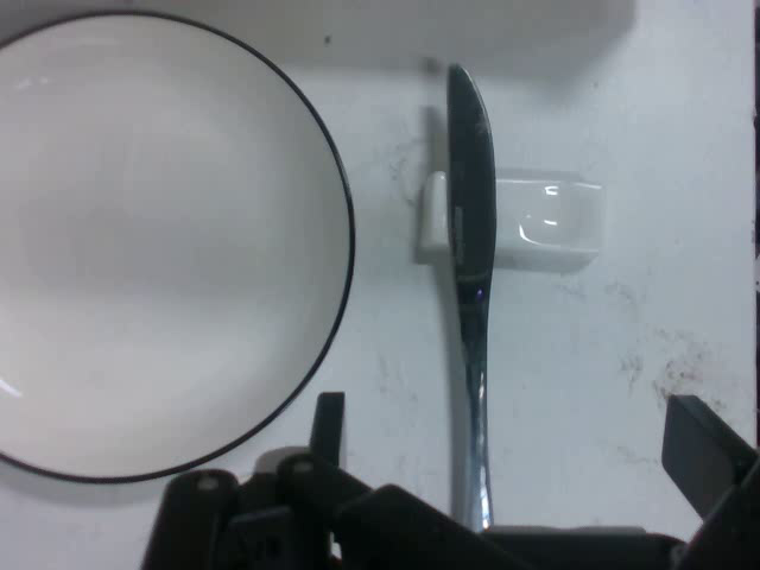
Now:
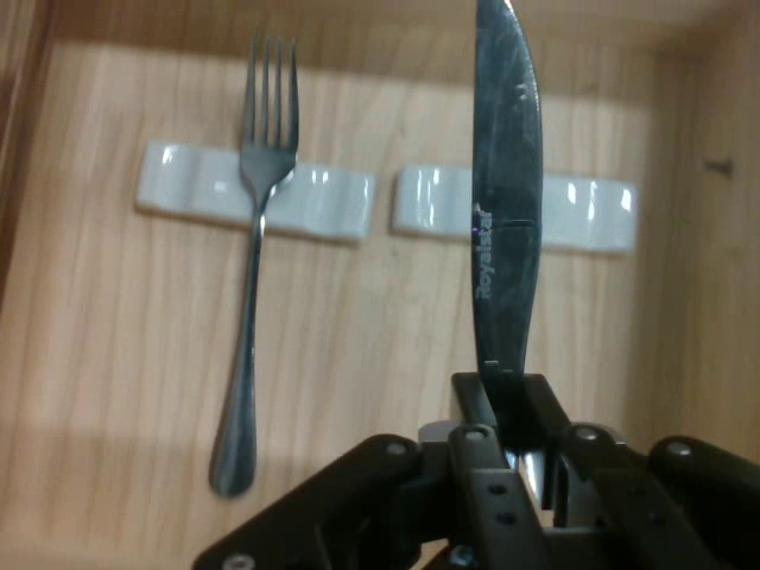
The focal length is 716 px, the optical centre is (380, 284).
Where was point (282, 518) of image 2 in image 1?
on the gripper
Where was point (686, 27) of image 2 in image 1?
out of view
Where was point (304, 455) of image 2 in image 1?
out of view
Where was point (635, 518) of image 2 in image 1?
on the gripper
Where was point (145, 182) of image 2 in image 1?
out of view
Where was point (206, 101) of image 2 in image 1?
out of view
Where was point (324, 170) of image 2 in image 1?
out of view
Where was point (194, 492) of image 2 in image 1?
out of view
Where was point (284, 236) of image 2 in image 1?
out of view
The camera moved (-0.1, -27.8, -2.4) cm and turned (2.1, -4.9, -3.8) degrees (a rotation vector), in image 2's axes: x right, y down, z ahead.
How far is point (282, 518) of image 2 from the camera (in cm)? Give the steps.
Same point in image 1: it moves with the camera, so can't triangulate
Estimated depth ≈ 11.0 cm
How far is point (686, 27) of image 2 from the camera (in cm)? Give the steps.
Same point in image 1: out of view, so can't triangulate
Estimated depth ≈ 34.3 cm
